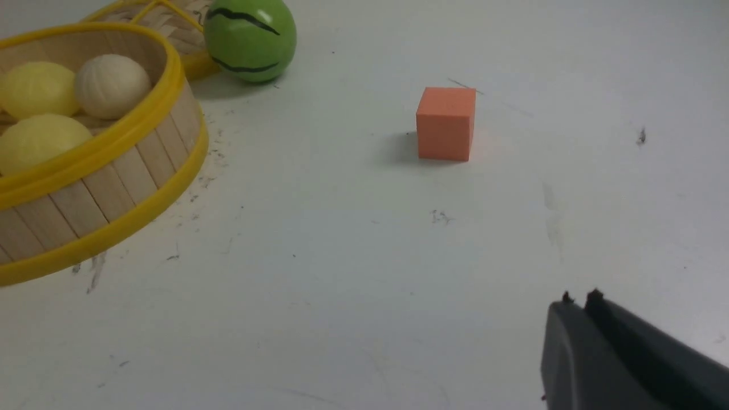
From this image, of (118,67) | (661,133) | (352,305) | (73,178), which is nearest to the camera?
(352,305)

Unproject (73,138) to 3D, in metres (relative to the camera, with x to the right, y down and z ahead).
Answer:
(-0.181, -0.041, 0.328)

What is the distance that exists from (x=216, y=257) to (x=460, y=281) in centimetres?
14.4

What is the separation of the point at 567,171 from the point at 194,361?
0.235 m

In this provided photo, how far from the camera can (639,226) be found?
273 mm

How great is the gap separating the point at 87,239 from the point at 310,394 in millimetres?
177

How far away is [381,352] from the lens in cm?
24.3

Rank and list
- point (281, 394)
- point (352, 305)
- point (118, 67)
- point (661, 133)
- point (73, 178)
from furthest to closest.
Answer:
1. point (118, 67)
2. point (661, 133)
3. point (73, 178)
4. point (352, 305)
5. point (281, 394)

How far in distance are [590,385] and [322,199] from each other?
25.7 cm

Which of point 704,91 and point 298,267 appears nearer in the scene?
point 298,267

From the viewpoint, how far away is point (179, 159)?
34.4 cm

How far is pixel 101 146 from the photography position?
0.978 feet

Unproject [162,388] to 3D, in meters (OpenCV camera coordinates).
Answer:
(-0.096, 0.088, 0.249)

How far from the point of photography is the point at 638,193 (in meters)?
0.290

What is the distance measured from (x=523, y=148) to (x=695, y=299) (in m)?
0.136

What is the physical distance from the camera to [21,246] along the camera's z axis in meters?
0.303

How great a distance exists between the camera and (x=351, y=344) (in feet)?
0.818

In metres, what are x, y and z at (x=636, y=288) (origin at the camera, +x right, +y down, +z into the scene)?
(0.130, 0.040, 0.245)

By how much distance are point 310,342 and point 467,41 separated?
12.03 inches

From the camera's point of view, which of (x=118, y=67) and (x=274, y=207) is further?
(x=118, y=67)

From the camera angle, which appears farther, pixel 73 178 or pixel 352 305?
pixel 73 178

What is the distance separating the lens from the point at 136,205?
1.072 feet

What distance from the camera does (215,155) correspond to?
0.382 metres
